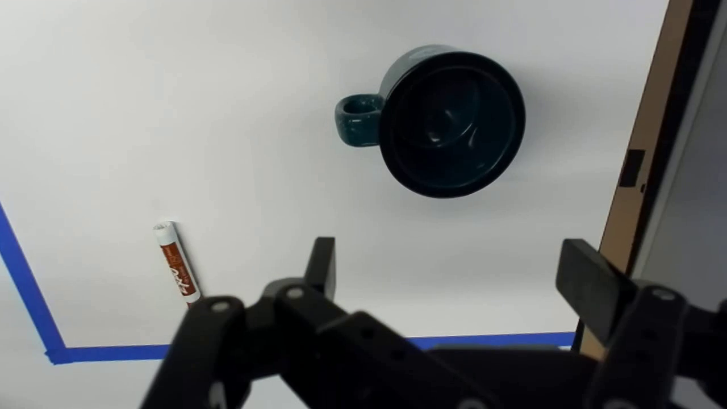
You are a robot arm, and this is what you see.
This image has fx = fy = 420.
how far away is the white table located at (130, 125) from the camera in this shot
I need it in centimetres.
About 37.0 centimetres from the camera.
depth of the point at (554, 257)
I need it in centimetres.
Estimated at 45.2 centimetres.
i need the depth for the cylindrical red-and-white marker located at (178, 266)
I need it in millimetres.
435 millimetres from the camera.
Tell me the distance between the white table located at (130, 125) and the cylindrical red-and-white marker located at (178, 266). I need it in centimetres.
My estimate is 15.0 centimetres.
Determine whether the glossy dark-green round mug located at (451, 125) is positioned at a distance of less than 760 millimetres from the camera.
Yes
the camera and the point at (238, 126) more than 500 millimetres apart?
No
